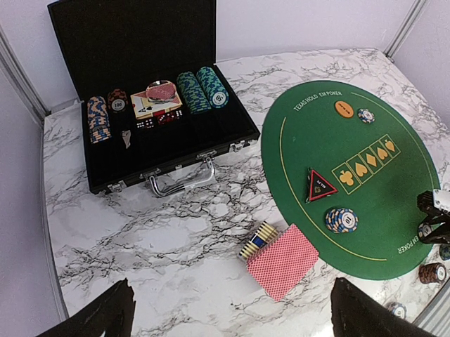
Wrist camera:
Q: Hand placement for shoving the green felt toward the gripper: right or left side of it, from the camera's view?
A: Right
Q: In a left-right flipped copy of this image, is the gripper to the left or right of the green felt?
A: Right
